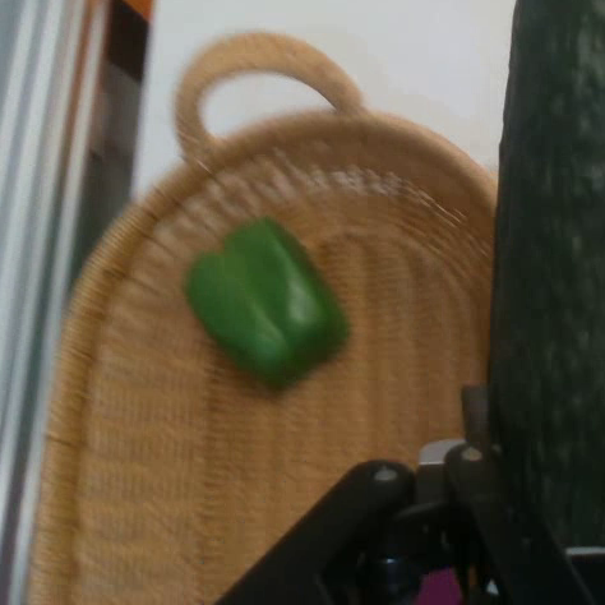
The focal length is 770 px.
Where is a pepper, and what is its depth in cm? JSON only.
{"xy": [267, 318], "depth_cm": 39.4}
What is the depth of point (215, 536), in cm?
43.0
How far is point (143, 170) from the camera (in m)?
0.561
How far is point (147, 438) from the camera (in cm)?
44.8
